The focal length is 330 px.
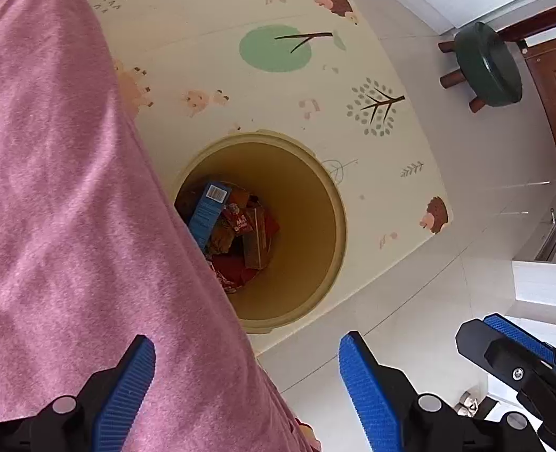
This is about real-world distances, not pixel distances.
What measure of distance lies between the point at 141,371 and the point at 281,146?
0.42 m

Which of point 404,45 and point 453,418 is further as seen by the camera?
point 404,45

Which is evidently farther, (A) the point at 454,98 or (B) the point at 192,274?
(A) the point at 454,98

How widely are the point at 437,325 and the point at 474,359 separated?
3.400 ft

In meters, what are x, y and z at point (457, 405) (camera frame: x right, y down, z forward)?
(0.778, 0.724, 1.078)

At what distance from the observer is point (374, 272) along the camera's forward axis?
0.88 metres

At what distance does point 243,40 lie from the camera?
75.3cm

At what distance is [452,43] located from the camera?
1.06 metres

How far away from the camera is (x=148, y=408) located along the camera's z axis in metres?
0.16

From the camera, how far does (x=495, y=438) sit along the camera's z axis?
62 millimetres

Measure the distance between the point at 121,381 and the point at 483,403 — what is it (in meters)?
1.69

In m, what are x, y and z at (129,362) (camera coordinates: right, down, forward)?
(-0.047, 0.044, 0.091)

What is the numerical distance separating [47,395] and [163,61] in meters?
0.74

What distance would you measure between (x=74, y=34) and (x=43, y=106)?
0.06m

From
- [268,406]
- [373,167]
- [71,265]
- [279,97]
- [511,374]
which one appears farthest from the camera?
[373,167]

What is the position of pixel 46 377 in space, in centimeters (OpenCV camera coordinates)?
(-13.3, 8.5, 13.9)

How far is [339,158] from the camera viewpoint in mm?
844

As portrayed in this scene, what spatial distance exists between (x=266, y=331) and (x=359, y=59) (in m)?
0.84

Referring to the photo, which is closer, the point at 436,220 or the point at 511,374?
the point at 511,374

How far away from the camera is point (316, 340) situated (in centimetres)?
81.3

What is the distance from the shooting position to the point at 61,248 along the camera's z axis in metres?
0.15

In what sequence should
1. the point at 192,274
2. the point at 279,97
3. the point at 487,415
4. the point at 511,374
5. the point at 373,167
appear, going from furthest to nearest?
the point at 487,415, the point at 373,167, the point at 279,97, the point at 192,274, the point at 511,374

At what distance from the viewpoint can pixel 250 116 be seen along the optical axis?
752 millimetres
